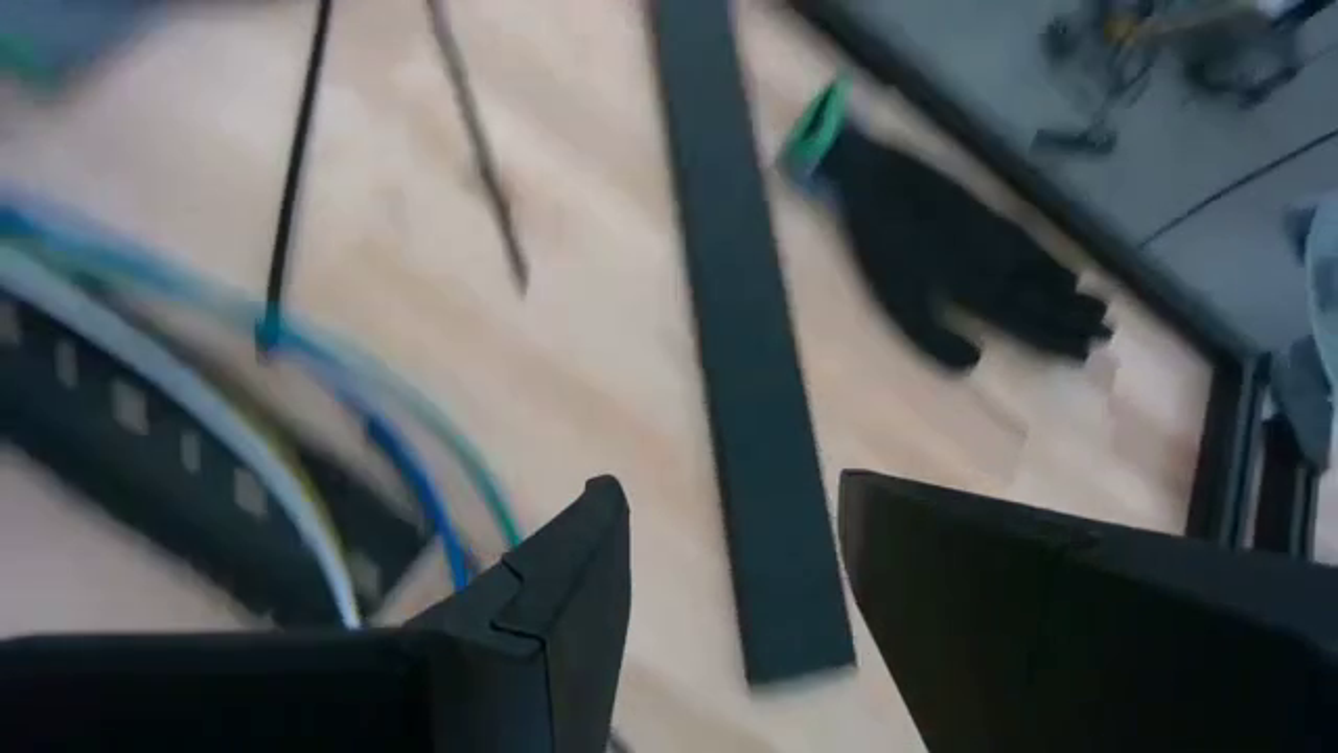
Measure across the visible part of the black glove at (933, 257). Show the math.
Actual span ≈ 19.0 cm
Edge pixels: (791, 138), (1044, 350)
Span in pixels = sqrt((1044 - 791)^2 + (350 - 138)^2) = 330 px
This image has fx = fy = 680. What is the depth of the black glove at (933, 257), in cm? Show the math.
Distance = focal length * actual span / span in pixels = 680 * 19.0 / 330 = 39.2 cm
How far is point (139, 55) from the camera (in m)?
0.272
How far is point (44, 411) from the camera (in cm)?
22.8
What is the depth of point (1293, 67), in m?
2.323
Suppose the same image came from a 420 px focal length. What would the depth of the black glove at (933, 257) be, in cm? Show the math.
Distance = focal length * actual span / span in pixels = 420 * 19.0 / 330 = 24.2 cm
